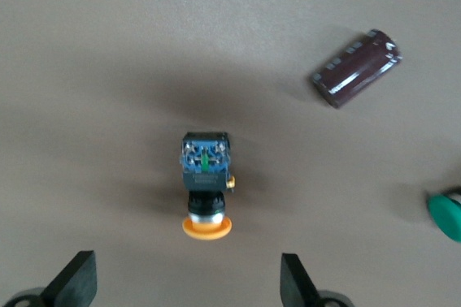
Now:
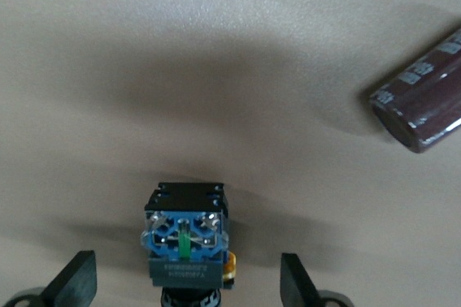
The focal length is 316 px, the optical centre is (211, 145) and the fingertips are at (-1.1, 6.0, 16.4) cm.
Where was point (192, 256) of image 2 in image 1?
[209, 170]
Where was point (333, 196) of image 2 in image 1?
[294, 140]
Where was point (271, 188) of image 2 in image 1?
[256, 135]
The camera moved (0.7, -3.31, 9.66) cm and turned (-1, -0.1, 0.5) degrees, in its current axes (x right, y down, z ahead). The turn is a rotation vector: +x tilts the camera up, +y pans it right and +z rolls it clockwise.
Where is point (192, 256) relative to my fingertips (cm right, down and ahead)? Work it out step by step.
In image 1: (209, 170)
Lens distortion: small
With the camera's turn undone = (209, 170) rotated by (1, 0.1, -0.5) degrees = (210, 164)
Shift in y = 164 - 256 = -92 px
Pixels from centre = 164 - 145 = 19 px
Depth = (focal length * move down - pixels from centre * move ahead) / shift = (316 * (-3.31) - 19 * 9.66) / (-92) = (-1045.96 - 183.54) / (-92) = -1229.5 / (-92) = 13.4 cm
Right of the camera = (x - centre x) * depth / focal length = (192 - 211) * 13.4 / 316 = -0.8 cm
Down from the camera = (y - centre y) * depth / focal length = (256 - 145) * 13.4 / 316 = 4.7 cm
From the fingertips = (right, down, depth) - fingertips = (-0.8, 4.7, 13.4) - (-1.1, 6.0, 16.4) = (0.3, -1.3, -3.0) cm
Between the fingers? maybe
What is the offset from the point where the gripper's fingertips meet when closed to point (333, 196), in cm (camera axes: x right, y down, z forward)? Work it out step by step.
In image 1: (294, 140)
Lens distortion: small
With the camera's turn undone = (294, 140) rotated by (1, 0.1, -0.5) degrees = (295, 134)
Shift in y = 134 - 196 = -62 px
Pixels from centre = 134 - 145 = -11 px
Depth = (focal length * move down - pixels from centre * move ahead) / shift = (316 * (-3.31) - (-11) * 9.66) / (-62) = (-1045.96 - (-106.26)) / (-62) = -939.7 / (-62) = 15.2 cm
Right of the camera = (x - centre x) * depth / focal length = (333 - 211) * 15.2 / 316 = 5.9 cm
Down from the camera = (y - centre y) * depth / focal length = (196 - 145) * 15.2 / 316 = 2.5 cm
From the fingertips = (right, down, depth) - fingertips = (5.9, 2.5, 15.2) - (-1.1, 6.0, 16.4) = (7.0, -3.5, -1.2) cm
Between the fingers? no
